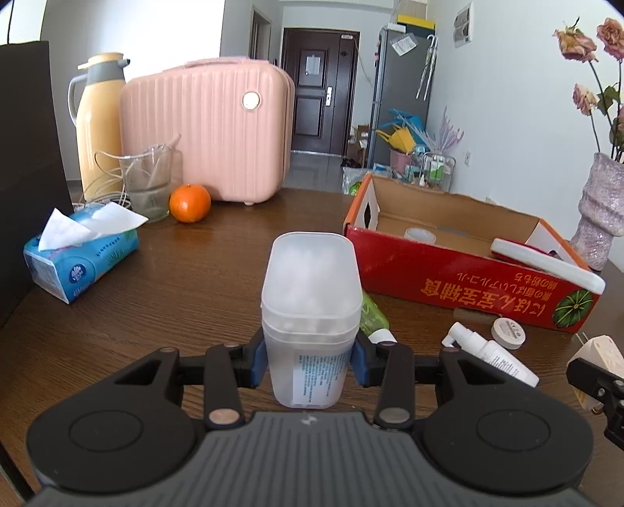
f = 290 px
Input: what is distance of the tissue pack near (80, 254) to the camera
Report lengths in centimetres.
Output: 24.0 cm
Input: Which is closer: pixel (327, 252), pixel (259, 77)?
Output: Pixel (327, 252)
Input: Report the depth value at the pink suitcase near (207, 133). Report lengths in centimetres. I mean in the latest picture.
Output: 40.0 cm
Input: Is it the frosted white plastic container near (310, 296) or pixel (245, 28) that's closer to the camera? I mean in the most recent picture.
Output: The frosted white plastic container near (310, 296)
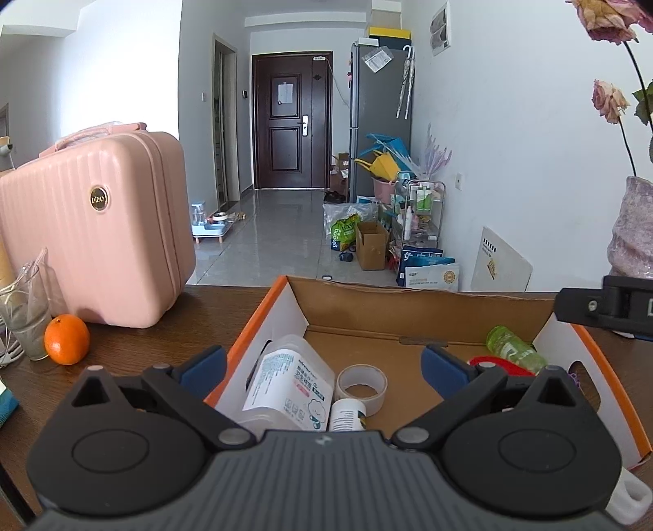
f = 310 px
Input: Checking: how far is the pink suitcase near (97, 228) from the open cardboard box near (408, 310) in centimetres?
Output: 34.6 cm
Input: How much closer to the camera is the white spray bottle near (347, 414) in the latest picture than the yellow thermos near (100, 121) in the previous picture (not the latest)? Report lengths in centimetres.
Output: 18.7 cm
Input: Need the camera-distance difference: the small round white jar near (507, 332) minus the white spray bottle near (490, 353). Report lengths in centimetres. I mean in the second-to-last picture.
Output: 4.1 cm
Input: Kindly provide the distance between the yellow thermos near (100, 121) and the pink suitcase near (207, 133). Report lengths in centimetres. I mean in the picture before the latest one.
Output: 25.6 cm
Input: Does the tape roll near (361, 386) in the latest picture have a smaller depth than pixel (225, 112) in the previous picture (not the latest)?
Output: Yes
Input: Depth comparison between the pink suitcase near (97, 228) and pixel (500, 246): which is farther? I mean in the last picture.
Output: Pixel (500, 246)
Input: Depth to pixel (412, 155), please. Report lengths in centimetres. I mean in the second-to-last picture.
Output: 201.9 cm
